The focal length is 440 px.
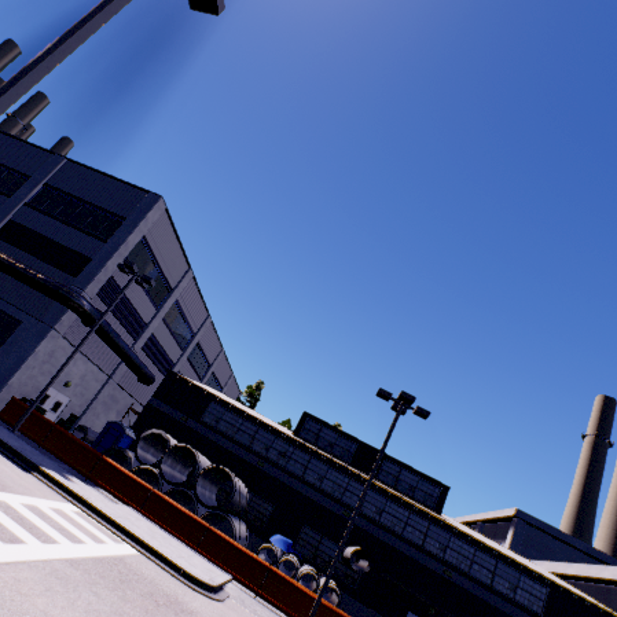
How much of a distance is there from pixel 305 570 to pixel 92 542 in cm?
1248

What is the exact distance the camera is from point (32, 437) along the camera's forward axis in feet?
65.0

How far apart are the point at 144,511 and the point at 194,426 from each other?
10.6m

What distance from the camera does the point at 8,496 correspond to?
1030 cm

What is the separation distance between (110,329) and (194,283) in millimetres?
11323

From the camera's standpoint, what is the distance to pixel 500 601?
2533 cm

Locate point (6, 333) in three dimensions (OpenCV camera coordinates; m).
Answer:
(-16.52, 1.37, 22.13)

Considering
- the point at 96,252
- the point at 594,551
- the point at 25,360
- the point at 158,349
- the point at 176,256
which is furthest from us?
the point at 594,551

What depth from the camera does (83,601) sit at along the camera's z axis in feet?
24.3

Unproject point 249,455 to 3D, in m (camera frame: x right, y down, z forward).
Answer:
(-4.02, 9.60, 28.35)

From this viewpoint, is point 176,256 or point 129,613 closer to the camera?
point 129,613

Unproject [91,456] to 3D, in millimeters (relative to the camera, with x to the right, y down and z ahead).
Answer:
(-10262, 6988, 19552)

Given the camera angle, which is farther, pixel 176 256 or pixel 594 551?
pixel 594 551

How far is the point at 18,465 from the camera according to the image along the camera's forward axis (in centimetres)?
1422

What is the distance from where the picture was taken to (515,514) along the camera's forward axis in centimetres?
4573

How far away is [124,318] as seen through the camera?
27802 mm

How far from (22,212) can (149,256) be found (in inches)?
321

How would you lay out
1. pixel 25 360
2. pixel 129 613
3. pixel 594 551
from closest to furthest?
pixel 129 613 → pixel 25 360 → pixel 594 551

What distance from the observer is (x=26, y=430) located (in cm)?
2000

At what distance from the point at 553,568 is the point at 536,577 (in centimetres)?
1144

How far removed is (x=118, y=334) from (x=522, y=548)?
1709 inches

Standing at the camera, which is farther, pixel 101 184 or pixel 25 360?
pixel 101 184

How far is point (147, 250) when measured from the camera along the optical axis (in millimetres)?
27324
